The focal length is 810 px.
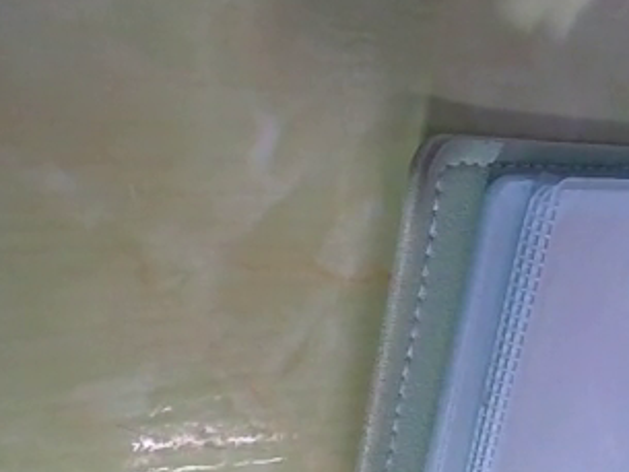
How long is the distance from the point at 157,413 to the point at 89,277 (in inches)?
0.84

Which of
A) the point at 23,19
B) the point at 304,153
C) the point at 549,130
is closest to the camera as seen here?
the point at 23,19

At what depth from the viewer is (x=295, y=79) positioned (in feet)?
0.331

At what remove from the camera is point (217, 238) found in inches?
3.97

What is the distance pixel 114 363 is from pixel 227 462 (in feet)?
0.080

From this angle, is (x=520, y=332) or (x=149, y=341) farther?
(x=520, y=332)

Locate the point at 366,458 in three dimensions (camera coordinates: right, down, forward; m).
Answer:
(0.008, 0.035, 0.125)

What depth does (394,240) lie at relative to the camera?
0.116 metres

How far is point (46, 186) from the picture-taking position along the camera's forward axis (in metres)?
0.087

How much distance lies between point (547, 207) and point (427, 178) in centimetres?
2.0

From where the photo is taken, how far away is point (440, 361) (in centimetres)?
11.9

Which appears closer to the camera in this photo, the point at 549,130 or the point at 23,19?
the point at 23,19

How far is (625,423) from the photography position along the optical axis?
0.143m

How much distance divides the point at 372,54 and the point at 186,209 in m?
0.031

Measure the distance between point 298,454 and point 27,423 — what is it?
4.1cm

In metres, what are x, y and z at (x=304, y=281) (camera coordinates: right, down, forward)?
(-0.001, 0.006, 0.110)

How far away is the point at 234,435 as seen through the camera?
0.361ft

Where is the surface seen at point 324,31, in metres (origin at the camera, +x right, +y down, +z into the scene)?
(0.001, -0.024, 0.101)

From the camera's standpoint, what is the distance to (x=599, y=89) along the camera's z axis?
0.429 feet

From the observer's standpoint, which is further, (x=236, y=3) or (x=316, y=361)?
(x=316, y=361)

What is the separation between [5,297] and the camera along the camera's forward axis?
0.289 ft

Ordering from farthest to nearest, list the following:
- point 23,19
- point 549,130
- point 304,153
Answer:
point 549,130 → point 304,153 → point 23,19

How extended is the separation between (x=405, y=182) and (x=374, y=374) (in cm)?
2.9
